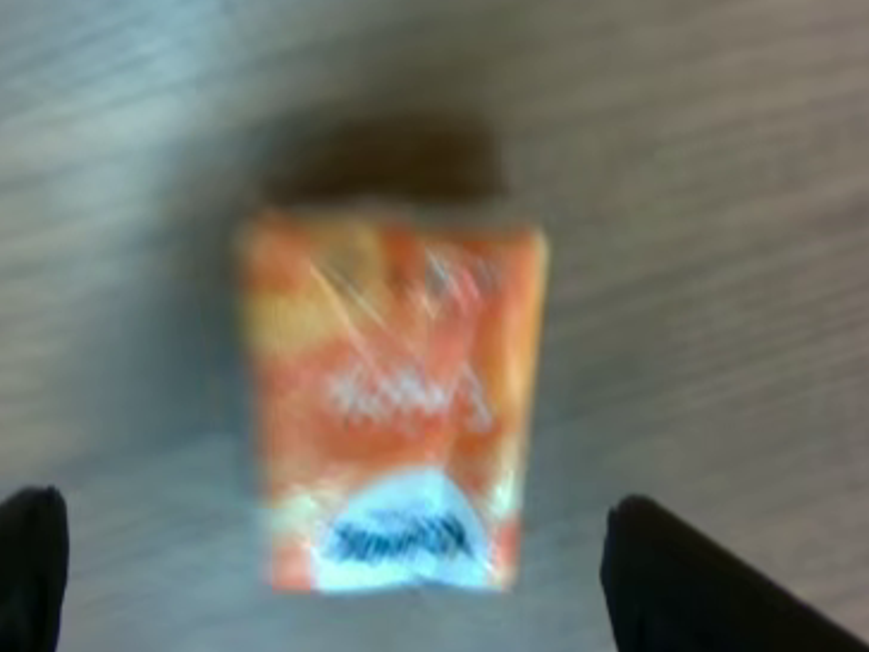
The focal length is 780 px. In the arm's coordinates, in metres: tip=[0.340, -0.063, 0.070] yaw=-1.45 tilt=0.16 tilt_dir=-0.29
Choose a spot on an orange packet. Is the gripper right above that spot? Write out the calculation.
Orange packet: at (392, 306)
Going straight down, the gripper lands at: (326, 382)
Offset right in the picture ≈ 0.011 m
Offset up in the picture ≈ 0.014 m
Picture right, in the arm's axes = (cos(yaw), sin(yaw)) = (cos(-1.45), sin(-1.45)) = (0.121, -0.993)
Picture up, in the arm's axes = (-sin(yaw), cos(yaw)) = (0.993, 0.121)
Move = offset right × picture right + offset up × picture up = 0.011 × (0.121, -0.993) + 0.014 × (0.993, 0.121) = (0.015, -0.009) m
New position = tip + move = (0.340, -0.063) + (0.015, -0.009) = (0.355, -0.072) m
Length of the move = √(0.015² + (-0.009)²) = 0.017 m
Lined up (within 0.02 m)? 0.017 < 0.02, so yes
